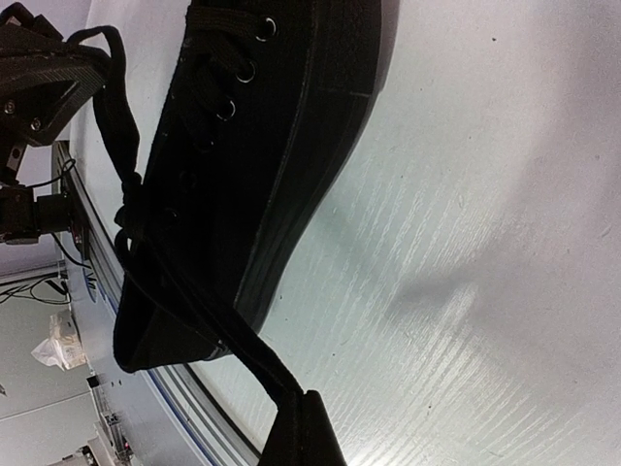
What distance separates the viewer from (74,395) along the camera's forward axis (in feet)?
4.31

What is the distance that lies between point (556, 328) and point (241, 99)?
13.3 cm

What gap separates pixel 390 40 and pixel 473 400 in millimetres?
140

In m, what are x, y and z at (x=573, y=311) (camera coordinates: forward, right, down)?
(0.080, 0.085, 0.024)

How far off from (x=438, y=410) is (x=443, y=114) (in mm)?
114

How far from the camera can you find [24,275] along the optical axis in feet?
1.93

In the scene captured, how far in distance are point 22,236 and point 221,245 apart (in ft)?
1.46

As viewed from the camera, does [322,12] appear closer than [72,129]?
Yes

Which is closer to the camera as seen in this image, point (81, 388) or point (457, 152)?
point (457, 152)

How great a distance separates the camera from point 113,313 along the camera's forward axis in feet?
1.20

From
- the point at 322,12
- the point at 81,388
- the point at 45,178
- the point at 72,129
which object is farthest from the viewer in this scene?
the point at 81,388

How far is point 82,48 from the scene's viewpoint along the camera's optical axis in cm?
11.2

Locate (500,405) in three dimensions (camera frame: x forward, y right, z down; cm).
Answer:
(9.8, 7.3, 6.4)

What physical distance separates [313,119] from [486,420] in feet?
0.42

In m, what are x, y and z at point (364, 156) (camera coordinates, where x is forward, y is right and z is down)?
(0.125, 0.023, -0.029)

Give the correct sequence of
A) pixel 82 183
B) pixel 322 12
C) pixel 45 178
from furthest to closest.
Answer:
pixel 45 178 > pixel 82 183 > pixel 322 12

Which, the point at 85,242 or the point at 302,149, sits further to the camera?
the point at 85,242

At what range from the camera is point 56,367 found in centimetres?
125.3

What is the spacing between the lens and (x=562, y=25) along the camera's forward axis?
67 millimetres

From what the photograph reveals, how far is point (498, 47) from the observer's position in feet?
0.27

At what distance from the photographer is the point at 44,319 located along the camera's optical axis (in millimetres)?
1199

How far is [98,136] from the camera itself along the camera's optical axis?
0.37m

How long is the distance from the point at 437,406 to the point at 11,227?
53.5 centimetres
